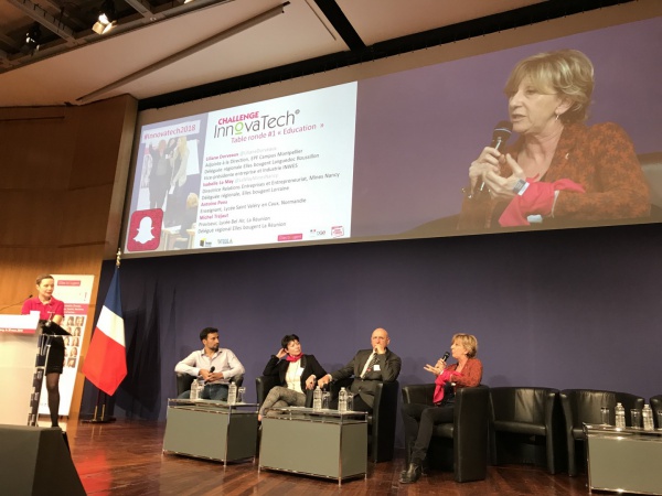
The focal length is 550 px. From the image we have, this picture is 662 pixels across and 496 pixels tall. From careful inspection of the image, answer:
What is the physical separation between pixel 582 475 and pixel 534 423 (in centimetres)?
44

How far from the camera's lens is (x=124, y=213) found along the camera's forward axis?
277 inches

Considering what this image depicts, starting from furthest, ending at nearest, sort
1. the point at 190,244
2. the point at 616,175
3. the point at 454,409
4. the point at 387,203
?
the point at 190,244, the point at 387,203, the point at 616,175, the point at 454,409

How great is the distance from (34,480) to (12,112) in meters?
8.00

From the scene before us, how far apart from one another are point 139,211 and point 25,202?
1815mm

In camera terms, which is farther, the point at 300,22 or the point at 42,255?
the point at 42,255

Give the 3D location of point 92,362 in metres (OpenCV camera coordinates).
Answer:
(-2.62, 1.25, 6.02)

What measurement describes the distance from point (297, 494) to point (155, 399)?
13.1ft

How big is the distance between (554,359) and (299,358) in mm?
2119

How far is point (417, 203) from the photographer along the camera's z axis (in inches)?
200

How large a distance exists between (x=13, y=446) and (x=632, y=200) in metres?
4.32

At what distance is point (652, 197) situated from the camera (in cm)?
415

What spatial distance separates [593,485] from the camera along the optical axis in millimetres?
3195

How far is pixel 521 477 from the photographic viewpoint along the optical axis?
145 inches

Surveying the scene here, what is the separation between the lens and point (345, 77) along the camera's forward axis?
5.81m

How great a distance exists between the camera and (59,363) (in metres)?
4.27

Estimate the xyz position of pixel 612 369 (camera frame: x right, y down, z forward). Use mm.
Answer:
(2224, 962, 4336)

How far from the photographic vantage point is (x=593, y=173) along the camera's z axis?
173 inches

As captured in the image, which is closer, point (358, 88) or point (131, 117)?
point (358, 88)

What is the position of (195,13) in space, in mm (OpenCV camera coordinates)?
(-1358, -2356, 5523)

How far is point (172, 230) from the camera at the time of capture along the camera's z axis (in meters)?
6.32

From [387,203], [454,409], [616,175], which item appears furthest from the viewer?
[387,203]

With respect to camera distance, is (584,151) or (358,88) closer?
(584,151)
